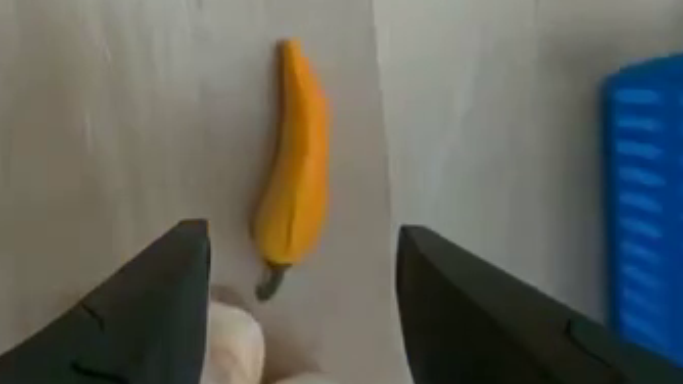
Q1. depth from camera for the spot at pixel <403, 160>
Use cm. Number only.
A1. 17.7

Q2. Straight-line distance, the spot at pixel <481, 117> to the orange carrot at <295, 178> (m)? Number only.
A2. 0.058

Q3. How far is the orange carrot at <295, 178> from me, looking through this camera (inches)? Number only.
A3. 6.1

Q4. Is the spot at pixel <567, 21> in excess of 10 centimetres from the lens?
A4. yes

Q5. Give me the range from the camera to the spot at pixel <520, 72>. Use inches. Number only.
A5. 7.3

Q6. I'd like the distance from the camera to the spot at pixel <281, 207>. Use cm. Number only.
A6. 15.7

